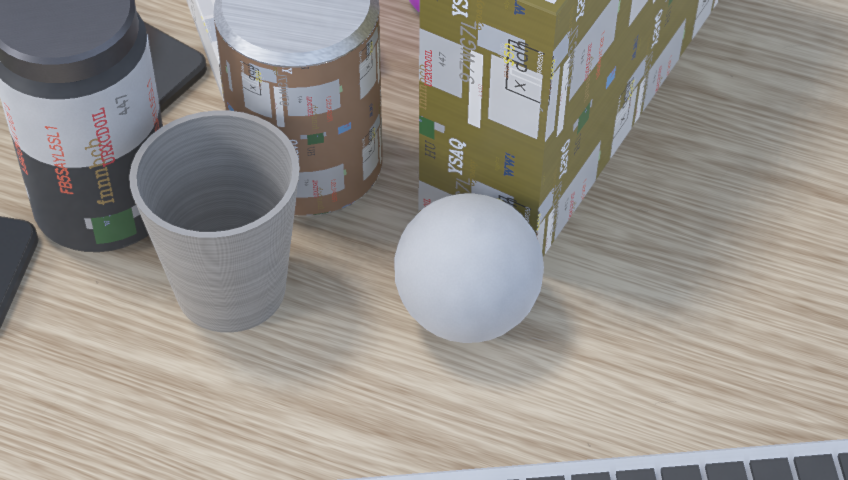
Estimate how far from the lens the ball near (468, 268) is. 70.5 cm or so.
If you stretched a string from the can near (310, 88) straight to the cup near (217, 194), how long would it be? I get 7.2 cm.
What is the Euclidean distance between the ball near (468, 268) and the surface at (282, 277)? Just about 9.3 cm.
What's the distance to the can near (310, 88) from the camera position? Close to 72.7 cm.
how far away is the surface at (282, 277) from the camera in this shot The depth is 74.7 cm.
